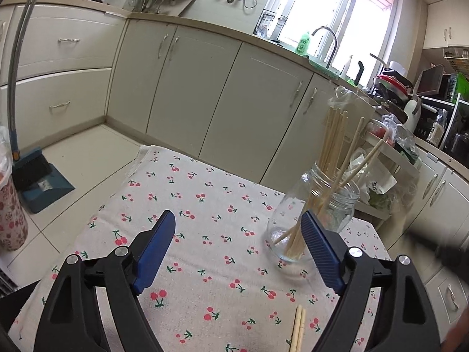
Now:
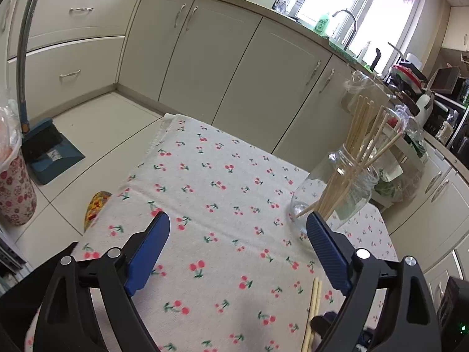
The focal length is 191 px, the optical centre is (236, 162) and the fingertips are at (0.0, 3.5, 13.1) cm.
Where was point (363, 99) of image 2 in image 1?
[335, 111]
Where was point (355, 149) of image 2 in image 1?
[330, 167]
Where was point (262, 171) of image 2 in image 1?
[238, 198]
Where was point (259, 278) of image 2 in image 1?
[227, 309]
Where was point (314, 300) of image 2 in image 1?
[297, 330]
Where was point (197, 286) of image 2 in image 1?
[157, 315]
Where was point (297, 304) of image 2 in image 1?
[274, 336]
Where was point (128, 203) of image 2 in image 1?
[94, 231]
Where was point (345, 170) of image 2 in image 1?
[319, 190]
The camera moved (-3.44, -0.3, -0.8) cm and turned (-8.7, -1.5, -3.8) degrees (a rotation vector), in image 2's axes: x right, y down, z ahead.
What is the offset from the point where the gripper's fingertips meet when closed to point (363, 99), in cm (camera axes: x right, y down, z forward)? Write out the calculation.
Match in image 1: (335, 111)
Lens distortion: too large to triangulate
Depth ≈ 19.4 cm
Right of the camera ≈ 16.0 cm
Down from the camera ≈ -7.9 cm
Offset = (right, down, depth) - fingertips = (16.0, -7.9, 19.4) - (0.0, 3.5, 13.1) = (16.0, -11.4, 6.3) cm
Would the fingertips close on that exact spot? no
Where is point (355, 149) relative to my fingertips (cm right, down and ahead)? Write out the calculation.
Match in image 1: (330, 167)
Lens distortion: too large to triangulate
Depth ≈ 20.3 cm
Right of the camera ≈ 14.6 cm
Down from the camera ≈ -1.5 cm
Offset = (right, down, depth) - fingertips = (14.6, -1.5, 20.3) - (0.0, 3.5, 13.1) = (14.6, -5.0, 7.2) cm
Would the fingertips close on that exact spot? no
